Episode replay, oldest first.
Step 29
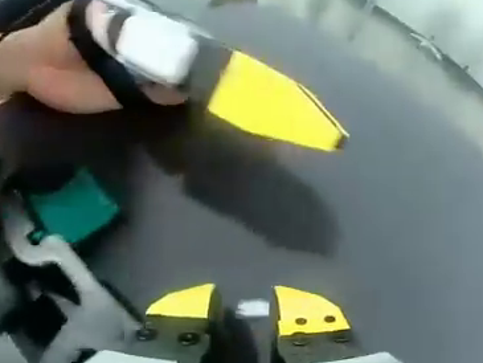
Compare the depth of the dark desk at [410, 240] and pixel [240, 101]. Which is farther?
The dark desk at [410, 240].
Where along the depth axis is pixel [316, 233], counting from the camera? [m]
0.180 m.
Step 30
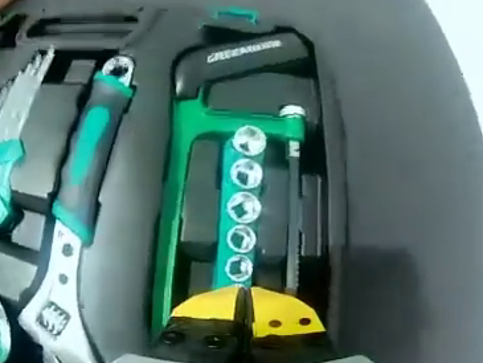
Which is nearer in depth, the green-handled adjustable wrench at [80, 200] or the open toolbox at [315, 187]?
The green-handled adjustable wrench.
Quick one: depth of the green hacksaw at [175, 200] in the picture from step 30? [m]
0.139 m.
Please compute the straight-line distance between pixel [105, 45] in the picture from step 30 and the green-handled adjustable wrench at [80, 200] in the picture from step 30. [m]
0.106 m.
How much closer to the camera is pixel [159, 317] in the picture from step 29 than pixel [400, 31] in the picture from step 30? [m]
0.179 m.
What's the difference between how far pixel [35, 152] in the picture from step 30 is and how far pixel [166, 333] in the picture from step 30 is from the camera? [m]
0.051 m.
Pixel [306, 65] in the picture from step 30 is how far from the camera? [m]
0.177 m.
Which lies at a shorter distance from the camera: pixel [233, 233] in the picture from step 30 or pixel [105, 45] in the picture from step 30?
Pixel [233, 233] in the picture from step 30.
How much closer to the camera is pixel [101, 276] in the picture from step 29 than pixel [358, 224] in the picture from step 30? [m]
0.038 m.
